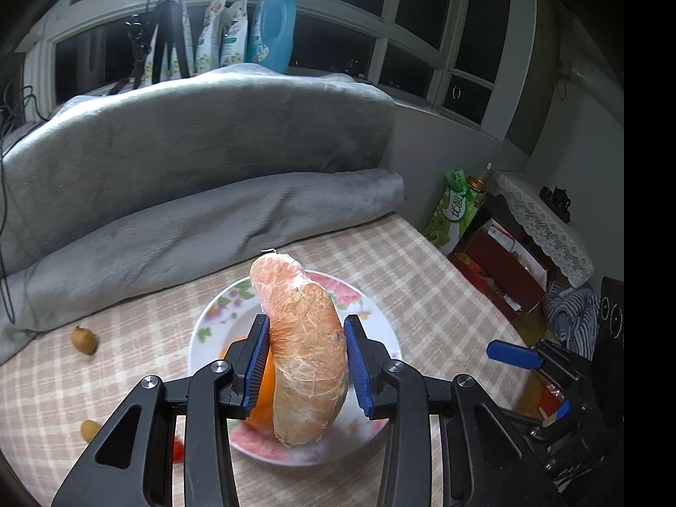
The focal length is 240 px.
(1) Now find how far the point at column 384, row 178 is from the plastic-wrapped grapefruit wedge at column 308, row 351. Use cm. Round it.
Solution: ~33 cm.
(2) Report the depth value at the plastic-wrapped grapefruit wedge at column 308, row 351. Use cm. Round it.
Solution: ~10 cm.
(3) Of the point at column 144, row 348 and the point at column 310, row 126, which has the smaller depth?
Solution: The point at column 144, row 348.
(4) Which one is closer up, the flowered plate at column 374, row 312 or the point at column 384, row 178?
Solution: The flowered plate at column 374, row 312.
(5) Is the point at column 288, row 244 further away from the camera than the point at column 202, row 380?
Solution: Yes.
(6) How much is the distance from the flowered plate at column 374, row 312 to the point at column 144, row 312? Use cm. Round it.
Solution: ~24 cm.
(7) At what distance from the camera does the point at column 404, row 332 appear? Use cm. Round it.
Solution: ~24 cm.
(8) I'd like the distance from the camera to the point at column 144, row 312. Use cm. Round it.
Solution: ~21 cm.
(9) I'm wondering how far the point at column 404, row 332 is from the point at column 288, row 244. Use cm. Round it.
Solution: ~18 cm.
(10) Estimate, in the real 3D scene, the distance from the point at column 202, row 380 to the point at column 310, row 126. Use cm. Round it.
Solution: ~29 cm.
